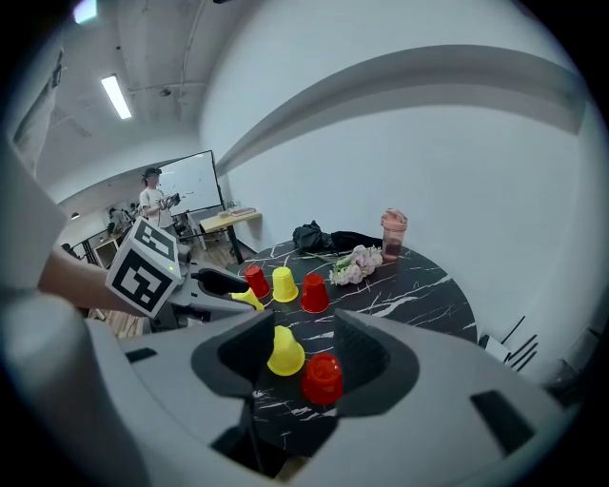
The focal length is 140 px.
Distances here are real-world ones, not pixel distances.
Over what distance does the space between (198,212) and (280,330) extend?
287.7cm

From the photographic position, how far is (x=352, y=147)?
0.62 m

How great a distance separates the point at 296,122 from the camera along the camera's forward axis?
79.6 centimetres

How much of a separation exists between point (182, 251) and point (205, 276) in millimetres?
59

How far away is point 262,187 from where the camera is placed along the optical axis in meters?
1.37

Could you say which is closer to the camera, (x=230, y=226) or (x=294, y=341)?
(x=294, y=341)

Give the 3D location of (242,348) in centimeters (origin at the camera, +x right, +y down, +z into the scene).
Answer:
(-3.7, 6.4, 7.0)

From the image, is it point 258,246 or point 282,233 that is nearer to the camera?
point 282,233

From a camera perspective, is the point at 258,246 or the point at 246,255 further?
the point at 246,255

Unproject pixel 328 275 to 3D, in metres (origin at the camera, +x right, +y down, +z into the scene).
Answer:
(0.082, 0.115, 0.465)

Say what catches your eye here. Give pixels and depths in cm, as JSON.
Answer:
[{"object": "flowers", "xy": [358, 264], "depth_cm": 41.0}]

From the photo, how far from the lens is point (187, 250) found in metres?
0.17

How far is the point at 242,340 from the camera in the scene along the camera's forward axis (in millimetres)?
71

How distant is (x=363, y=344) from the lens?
0.07 meters

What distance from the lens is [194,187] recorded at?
1.94 meters

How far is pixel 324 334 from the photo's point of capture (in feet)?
0.90

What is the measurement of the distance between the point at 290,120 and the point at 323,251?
926 mm

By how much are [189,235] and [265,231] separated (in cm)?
239.8
